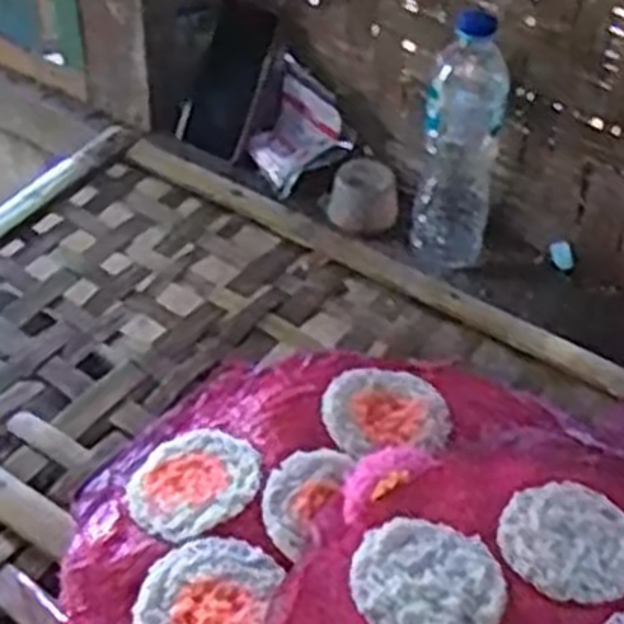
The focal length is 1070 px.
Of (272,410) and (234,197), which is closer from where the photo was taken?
(272,410)

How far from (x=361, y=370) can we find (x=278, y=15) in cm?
43.6

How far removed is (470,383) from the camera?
697 mm

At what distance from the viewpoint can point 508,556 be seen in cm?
58.0

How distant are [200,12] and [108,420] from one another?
0.475 meters

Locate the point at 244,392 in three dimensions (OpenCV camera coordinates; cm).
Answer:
(-4.3, 5.0, 68.4)

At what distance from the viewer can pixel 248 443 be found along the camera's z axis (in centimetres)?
64.1

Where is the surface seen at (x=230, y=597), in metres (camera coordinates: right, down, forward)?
(-0.042, 0.148, 0.569)

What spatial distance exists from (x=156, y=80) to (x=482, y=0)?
34.9 centimetres

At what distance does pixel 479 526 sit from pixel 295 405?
13.9cm

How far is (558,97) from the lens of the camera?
2.742ft

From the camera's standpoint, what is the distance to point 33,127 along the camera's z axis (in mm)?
1111

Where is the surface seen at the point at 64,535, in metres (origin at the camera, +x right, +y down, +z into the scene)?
(-0.138, 0.124, 0.611)

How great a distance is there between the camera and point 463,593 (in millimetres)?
557

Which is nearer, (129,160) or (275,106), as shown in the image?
(129,160)

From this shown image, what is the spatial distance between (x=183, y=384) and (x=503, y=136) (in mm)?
358

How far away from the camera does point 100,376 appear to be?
706mm

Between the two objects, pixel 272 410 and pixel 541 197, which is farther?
pixel 541 197

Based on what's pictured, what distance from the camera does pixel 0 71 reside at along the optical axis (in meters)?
1.126

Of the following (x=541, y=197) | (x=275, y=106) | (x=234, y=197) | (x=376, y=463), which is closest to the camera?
(x=376, y=463)

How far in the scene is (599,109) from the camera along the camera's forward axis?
0.821 metres

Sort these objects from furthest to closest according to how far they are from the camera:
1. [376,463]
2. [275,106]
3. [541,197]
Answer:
[275,106], [541,197], [376,463]

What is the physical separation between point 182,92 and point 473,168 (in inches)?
12.34
